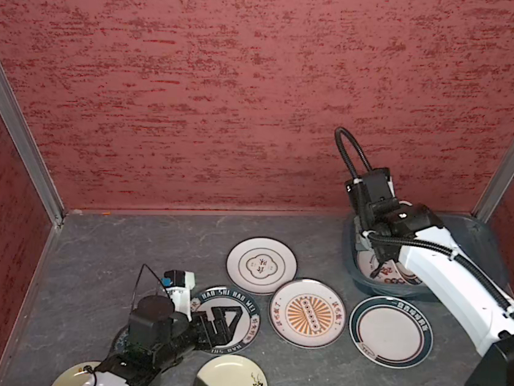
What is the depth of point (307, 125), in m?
1.061
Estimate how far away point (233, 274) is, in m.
1.089
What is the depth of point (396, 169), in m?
1.167
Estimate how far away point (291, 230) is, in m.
1.222
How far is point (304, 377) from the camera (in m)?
0.936
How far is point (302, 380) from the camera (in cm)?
93.3
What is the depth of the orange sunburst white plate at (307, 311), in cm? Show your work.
Edge pixels: (269, 311), (345, 311)
True span ≈ 17.8 cm
Span in the image = 345 - 269 = 76 px
Focal length ≈ 440 px
Distance = focal length × true span / span in the image = 440 × 17.8 / 76 = 103.1 cm
